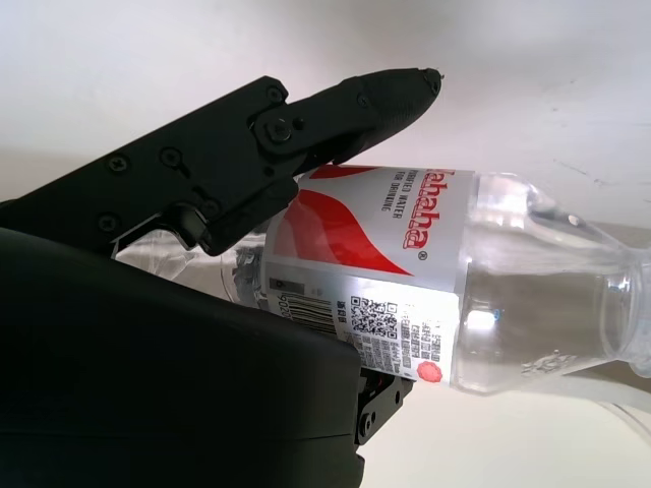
[request] Compared with the spot at (613, 70), is the spot at (582, 417) farther from the camera?
a. Yes b. No
[reply] a
[request] Looking at this photo, is the spot at (238, 134) or the spot at (573, 470) farther from where the picture was taken?
a. the spot at (573, 470) b. the spot at (238, 134)
[reply] a
[request] The spot at (238, 134) from the spot at (473, 449), distance?
a. 369mm b. 771mm
[reply] b
[request] Now determine: the spot at (235, 82) or the spot at (473, 449), which is farther from the camera?
a. the spot at (473, 449) b. the spot at (235, 82)
[reply] a
[request] What depth would a depth sensor at the camera report for the spot at (248, 69)?
a. 147mm b. 249mm c. 87mm d. 51mm
[reply] b
